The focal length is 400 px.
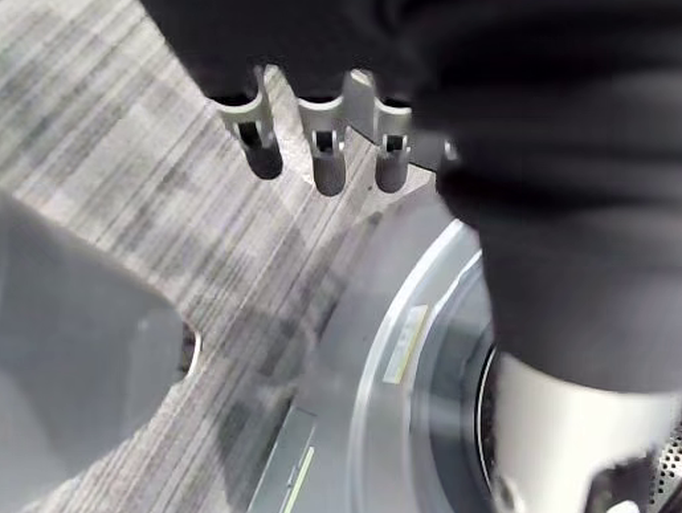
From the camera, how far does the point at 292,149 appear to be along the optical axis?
0.70 metres

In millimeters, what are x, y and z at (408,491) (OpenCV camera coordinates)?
(59, 200, 342)

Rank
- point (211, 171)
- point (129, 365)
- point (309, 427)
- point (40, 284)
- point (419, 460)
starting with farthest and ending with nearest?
point (211, 171)
point (309, 427)
point (419, 460)
point (129, 365)
point (40, 284)

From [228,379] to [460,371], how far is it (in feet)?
1.14

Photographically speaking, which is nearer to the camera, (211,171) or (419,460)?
(419,460)

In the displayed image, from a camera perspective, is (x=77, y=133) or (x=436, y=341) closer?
(x=436, y=341)

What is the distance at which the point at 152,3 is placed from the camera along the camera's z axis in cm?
7.2

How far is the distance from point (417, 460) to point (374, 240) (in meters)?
0.40

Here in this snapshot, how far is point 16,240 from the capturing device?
163 mm

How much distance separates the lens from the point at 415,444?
360 mm

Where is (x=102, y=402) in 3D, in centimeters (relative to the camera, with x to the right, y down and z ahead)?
(-11.2, 6.8, 19.7)

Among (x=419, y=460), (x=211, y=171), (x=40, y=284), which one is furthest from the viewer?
(x=211, y=171)

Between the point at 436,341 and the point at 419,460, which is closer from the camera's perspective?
the point at 419,460

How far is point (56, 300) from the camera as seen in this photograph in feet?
0.57

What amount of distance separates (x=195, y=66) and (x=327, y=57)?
3.4cm

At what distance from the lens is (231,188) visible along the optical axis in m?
0.64

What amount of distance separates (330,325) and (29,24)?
58.2 cm

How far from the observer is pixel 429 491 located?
32.1 cm

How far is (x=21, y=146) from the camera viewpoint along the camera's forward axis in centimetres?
53.0

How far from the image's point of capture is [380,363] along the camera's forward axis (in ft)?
1.54

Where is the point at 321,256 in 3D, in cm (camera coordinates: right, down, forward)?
(-3.2, -0.2, 69.0)

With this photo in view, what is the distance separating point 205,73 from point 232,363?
0.56 meters

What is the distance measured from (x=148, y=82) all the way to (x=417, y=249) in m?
0.46
